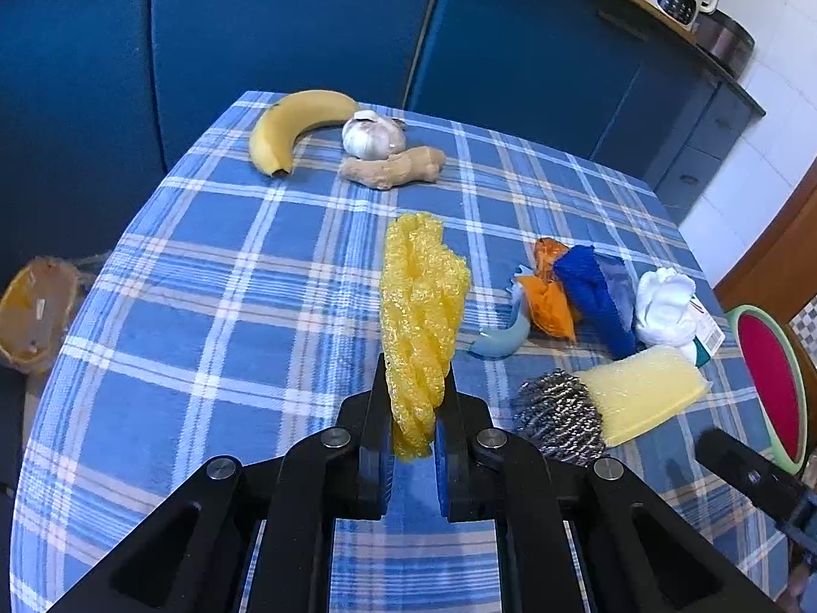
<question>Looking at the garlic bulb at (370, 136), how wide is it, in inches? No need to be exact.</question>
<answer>2 inches.</answer>
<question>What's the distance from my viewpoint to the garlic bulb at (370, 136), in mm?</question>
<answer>297 millimetres.</answer>
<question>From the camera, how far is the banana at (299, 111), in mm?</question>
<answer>301 millimetres.</answer>
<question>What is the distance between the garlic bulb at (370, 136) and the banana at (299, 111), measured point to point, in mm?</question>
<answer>72 millimetres.</answer>
